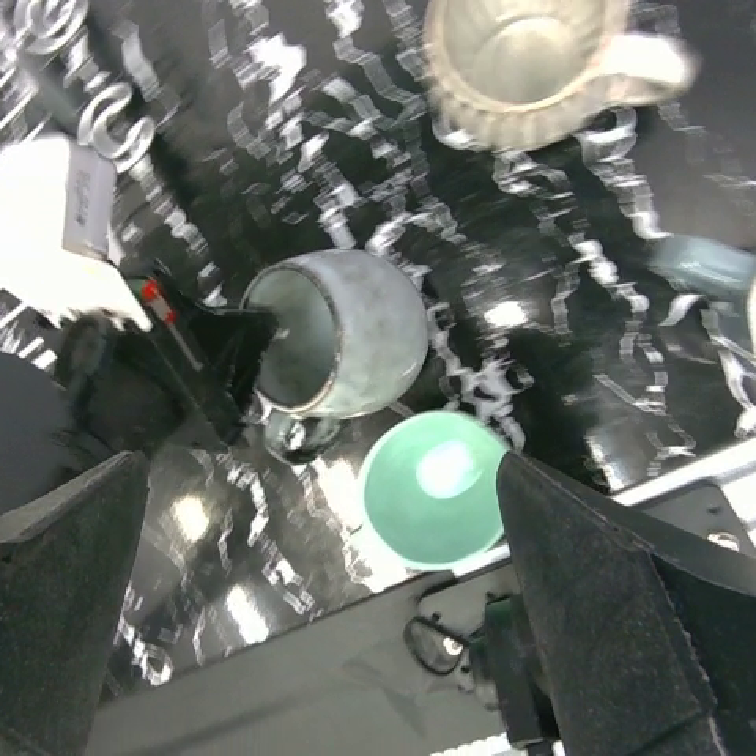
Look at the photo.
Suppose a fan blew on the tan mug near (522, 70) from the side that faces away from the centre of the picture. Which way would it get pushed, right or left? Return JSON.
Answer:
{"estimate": "left"}
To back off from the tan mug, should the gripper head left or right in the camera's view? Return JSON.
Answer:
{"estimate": "left"}
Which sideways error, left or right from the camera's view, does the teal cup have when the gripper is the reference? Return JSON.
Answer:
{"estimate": "right"}
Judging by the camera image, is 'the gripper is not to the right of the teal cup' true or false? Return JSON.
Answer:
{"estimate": "true"}
